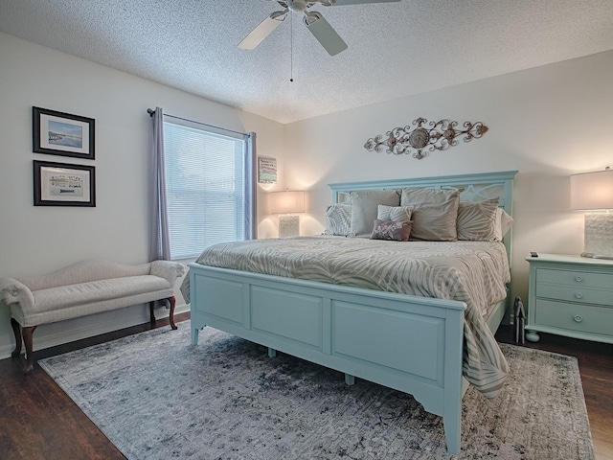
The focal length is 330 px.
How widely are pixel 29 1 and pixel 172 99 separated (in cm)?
155

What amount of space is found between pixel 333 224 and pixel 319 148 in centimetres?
148

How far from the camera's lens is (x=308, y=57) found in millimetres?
2947

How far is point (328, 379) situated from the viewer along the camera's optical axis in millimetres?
2145

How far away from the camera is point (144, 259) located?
3494 millimetres

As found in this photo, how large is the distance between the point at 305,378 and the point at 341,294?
72 centimetres

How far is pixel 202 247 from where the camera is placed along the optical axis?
410 centimetres

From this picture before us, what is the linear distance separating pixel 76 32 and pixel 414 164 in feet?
11.5

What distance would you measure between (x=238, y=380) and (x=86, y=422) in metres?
0.83

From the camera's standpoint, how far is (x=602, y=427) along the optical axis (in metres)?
1.65

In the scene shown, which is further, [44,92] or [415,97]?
[415,97]

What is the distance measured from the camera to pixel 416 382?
1.61 metres

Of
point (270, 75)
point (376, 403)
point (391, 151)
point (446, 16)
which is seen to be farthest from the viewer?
point (391, 151)

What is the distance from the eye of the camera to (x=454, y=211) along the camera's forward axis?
120 inches

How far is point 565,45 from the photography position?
274cm

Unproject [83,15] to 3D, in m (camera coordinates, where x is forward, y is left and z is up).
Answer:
(2.34, 1.59, 1.53)

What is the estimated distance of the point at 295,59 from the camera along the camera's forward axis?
3.01 meters

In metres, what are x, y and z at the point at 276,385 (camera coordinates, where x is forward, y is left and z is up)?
(2.09, 0.19, -0.99)

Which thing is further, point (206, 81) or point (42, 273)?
point (206, 81)

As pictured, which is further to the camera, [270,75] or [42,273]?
[270,75]

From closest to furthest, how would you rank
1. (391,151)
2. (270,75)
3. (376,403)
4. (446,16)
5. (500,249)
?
(376,403) < (446,16) < (500,249) < (270,75) < (391,151)

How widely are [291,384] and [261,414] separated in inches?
13.5

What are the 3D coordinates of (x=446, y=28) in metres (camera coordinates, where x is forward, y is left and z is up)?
(2.48, -1.06, 1.53)
